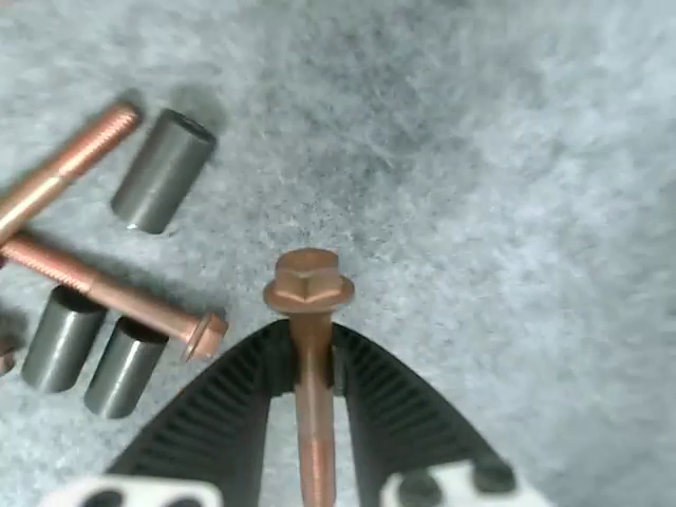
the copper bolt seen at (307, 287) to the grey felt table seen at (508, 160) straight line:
88 millimetres
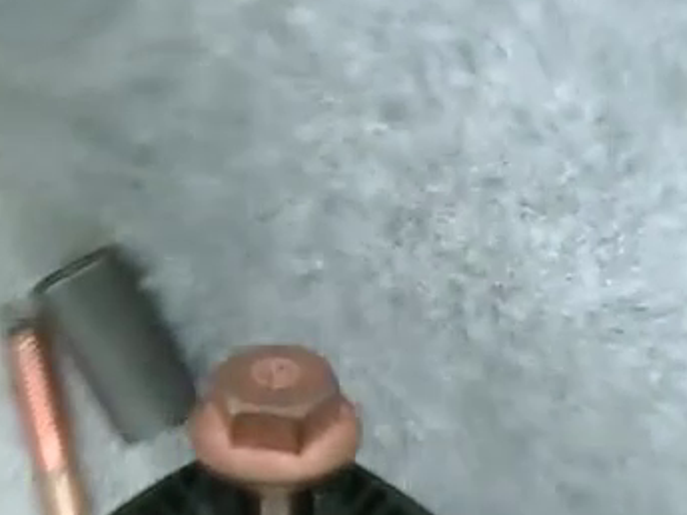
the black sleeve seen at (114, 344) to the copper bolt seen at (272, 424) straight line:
54 millimetres
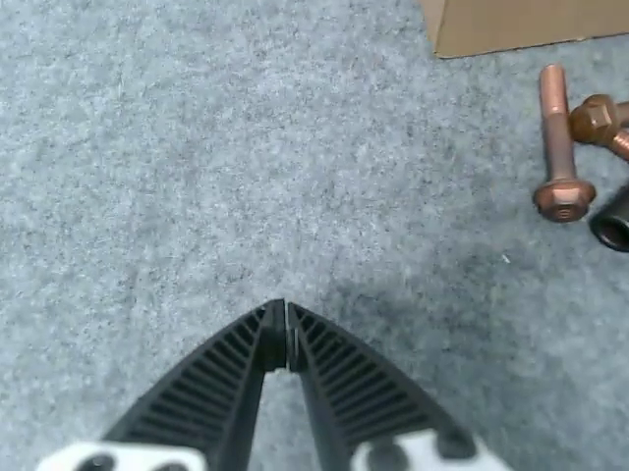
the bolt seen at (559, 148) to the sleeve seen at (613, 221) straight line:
35 millimetres
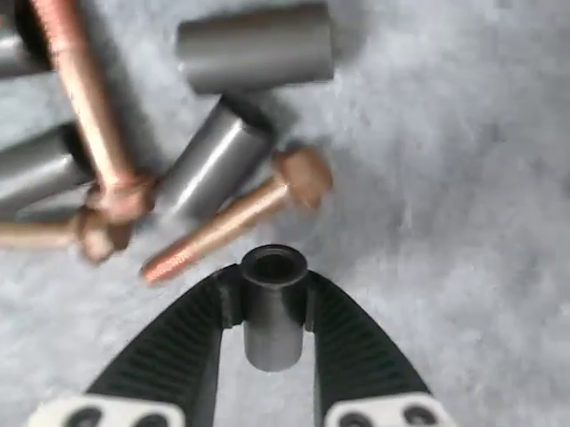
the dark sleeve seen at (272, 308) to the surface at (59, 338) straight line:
108 millimetres
